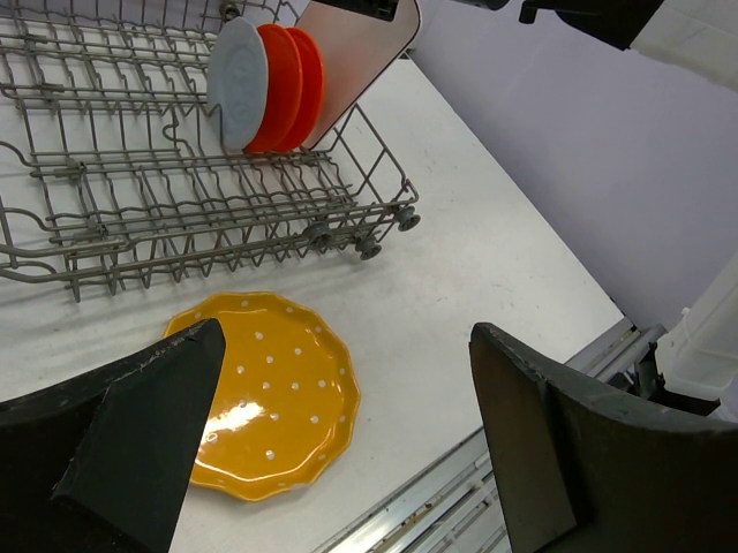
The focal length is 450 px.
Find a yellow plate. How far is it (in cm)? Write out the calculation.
Location: (285, 402)
Edges: (248, 293), (284, 490)
Apparent size = sqrt((284 - 248)**2 + (490 - 293)**2) = 200 px
Actual size ~ 18.9 cm
Depth = focal length * actual size / apparent size = 450 * 18.9 / 200 = 42.5 cm
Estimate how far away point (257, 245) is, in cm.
48.7
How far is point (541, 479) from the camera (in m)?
0.091
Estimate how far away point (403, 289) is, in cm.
58.1
